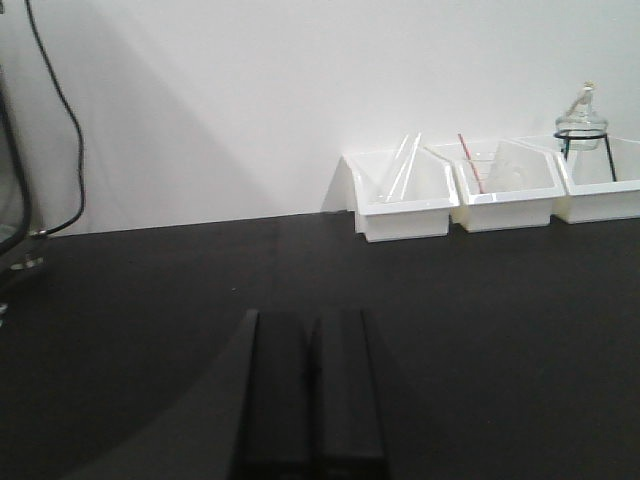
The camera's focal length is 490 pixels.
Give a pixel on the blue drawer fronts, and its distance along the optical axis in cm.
The camera can't see the blue drawer fronts from here.
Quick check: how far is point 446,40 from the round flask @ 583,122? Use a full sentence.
Measured in 3D, the distance from point 446,40 to the round flask @ 583,122 is 27.1 centimeters.
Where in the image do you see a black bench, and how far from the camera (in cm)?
120,300, 64.8 centimeters
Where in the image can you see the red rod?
477,178
